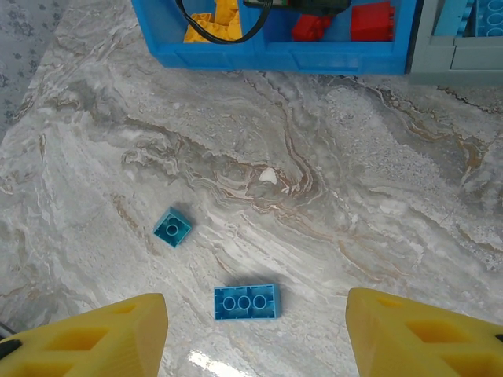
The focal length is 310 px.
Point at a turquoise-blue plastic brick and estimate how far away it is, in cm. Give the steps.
Position in the image: (248, 301)
Endpoints: (214, 304), (280, 301)
Span in pixels = √((280 - 214)² + (304 - 301)²) = 66 px
Physical span ≈ 6.7 cm
Depth = focal length × physical span / span in pixels = 310 × 6.7 / 66 = 31.5 cm
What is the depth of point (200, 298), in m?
0.34
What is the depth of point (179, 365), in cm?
32.5
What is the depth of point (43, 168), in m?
0.49
